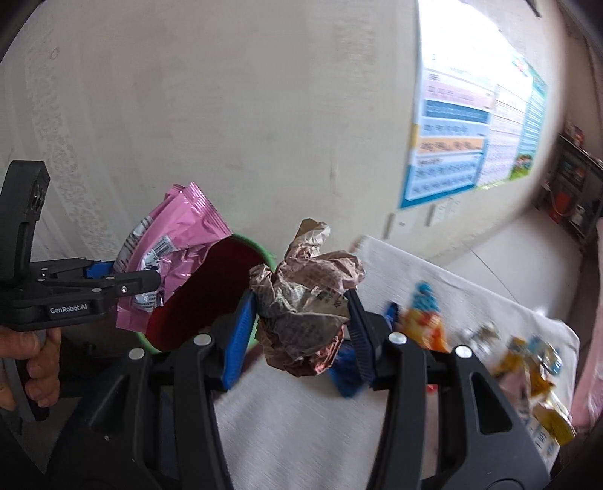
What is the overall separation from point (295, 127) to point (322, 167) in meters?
0.094

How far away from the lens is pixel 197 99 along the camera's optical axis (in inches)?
10.34

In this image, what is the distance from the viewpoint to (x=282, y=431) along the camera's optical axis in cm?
18.2

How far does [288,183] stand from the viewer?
405mm

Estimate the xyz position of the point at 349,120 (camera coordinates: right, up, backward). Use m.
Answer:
(0.087, 0.205, -0.364)

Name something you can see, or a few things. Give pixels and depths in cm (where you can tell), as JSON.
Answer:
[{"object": "crumpled paper ball", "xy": [305, 297]}, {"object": "white cloth", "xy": [301, 433], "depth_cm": 18.1}, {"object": "bin", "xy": [211, 286], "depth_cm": 45.9}]

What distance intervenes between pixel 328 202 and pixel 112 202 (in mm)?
412

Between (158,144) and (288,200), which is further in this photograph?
(288,200)

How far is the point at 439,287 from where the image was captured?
308 millimetres

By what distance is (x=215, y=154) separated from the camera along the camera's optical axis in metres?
0.327

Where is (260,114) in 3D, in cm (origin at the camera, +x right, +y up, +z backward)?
(-5.9, 18.4, -31.1)

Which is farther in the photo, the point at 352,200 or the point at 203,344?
the point at 352,200

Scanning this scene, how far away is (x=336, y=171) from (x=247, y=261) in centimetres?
23.2

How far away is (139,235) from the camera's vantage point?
16.3 centimetres

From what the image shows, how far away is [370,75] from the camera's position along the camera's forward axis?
1.038 feet

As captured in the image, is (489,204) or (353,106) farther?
(489,204)

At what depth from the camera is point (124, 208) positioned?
0.312m

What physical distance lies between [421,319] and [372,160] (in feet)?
1.064
